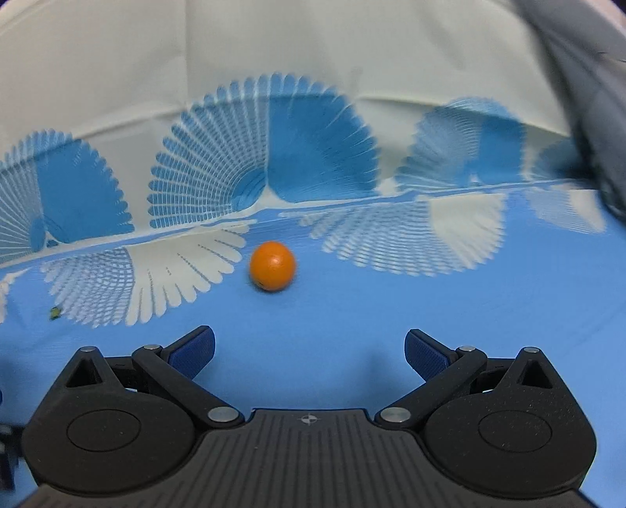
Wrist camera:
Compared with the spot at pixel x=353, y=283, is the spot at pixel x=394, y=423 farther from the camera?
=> No.
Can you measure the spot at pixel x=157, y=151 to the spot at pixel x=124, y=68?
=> The straight-line distance between the spot at pixel x=157, y=151 and the spot at pixel x=124, y=68 is 10.7 cm.
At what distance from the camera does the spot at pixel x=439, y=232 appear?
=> Looking through the camera, the spot at pixel x=439, y=232 is about 27.3 cm away.
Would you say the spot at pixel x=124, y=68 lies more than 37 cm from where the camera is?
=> No.
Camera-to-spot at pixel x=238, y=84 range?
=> The spot at pixel x=238, y=84 is at a depth of 25.1 cm.
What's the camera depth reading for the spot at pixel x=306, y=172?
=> The depth of the spot at pixel x=306, y=172 is 31.0 cm.
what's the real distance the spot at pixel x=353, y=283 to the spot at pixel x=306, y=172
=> The vector from the spot at pixel x=353, y=283 to the spot at pixel x=306, y=172 has a length of 14.4 cm.
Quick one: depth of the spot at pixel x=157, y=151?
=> The camera sees the spot at pixel x=157, y=151 at a depth of 26.3 cm.
